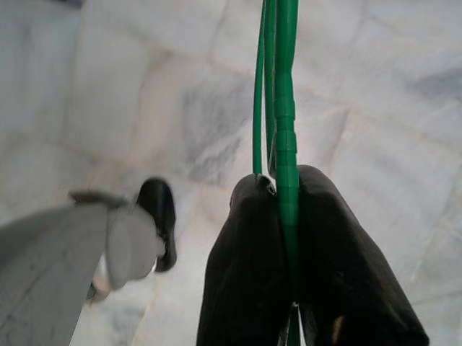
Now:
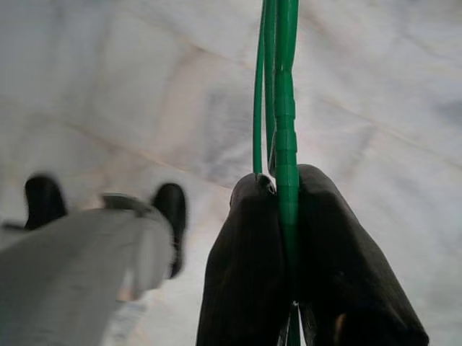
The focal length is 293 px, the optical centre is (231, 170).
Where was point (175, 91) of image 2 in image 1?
[149, 95]
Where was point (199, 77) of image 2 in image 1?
[171, 79]
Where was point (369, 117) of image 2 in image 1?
[343, 101]
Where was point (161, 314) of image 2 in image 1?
[158, 320]
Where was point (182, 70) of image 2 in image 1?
[153, 74]
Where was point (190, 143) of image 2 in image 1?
[168, 145]
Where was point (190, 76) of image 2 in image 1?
[161, 79]
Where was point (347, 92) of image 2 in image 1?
[318, 79]
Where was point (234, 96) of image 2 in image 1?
[207, 95]
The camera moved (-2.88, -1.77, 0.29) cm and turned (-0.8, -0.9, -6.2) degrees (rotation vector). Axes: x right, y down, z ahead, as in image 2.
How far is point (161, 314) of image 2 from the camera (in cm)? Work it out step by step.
Same point in image 1: (158, 320)
Lens distortion: small
Corrected for the turn = (158, 320) rotated by (0.8, 0.9, 6.2) degrees = (148, 306)
Disparity in x = 148 - 161 = -13 px
Pixels from centre = 148 - 231 = -83 px
Depth = (focal length × move right - pixels from centre × move ahead) / disparity = (293 × (-2.88) - (-83) × 0.29) / (-13) = (-843.84 - (-24.07)) / (-13) = -819.77 / (-13) = 63.1 cm
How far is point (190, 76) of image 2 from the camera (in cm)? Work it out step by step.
Same point in image 1: (161, 79)
Lens distortion: small
Corrected for the turn = (161, 79) rotated by (0.8, 0.9, 6.2) degrees = (176, 68)
Disparity in x = 176 - 190 = -14 px
Pixels from centre = 176 - 231 = -55 px
Depth = (focal length × move right - pixels from centre × move ahead) / disparity = (293 × (-2.88) - (-55) × 0.29) / (-14) = (-843.84 - (-15.95)) / (-14) = -827.89 / (-14) = 59.1 cm
